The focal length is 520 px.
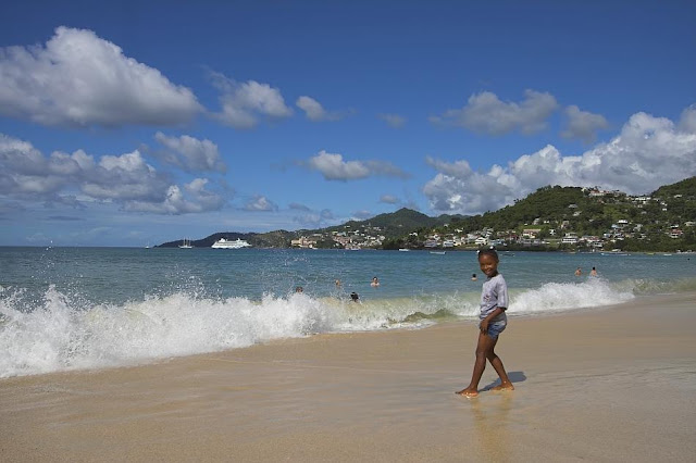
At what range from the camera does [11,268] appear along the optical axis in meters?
42.0

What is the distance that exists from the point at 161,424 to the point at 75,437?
788mm

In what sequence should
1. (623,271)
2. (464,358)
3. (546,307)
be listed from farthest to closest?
(623,271)
(546,307)
(464,358)

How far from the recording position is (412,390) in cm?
676

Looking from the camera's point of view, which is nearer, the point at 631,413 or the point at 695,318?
the point at 631,413

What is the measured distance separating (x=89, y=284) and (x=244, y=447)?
25829 mm

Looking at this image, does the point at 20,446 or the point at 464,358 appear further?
the point at 464,358

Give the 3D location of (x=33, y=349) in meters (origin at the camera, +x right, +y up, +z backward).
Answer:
(-5.27, -1.97, -8.69)

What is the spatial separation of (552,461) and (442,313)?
1526 centimetres

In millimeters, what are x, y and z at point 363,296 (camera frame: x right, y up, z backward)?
(769, -3158, -25344)

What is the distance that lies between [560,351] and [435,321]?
24.3ft

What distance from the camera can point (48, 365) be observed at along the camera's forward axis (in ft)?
28.1

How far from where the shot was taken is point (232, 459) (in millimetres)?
4406

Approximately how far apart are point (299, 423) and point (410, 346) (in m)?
6.27

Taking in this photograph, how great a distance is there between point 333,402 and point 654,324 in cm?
1230

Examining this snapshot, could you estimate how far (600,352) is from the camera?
10.0m

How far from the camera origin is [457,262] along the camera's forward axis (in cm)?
7512

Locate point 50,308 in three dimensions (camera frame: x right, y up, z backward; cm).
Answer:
(-592, -153, -1034)

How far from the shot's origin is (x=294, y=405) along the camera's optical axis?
604 centimetres

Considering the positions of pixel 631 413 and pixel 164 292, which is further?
pixel 164 292

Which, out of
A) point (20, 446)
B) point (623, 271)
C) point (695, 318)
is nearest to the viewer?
point (20, 446)

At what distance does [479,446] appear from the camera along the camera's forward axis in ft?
15.1

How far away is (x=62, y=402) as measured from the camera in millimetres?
6348
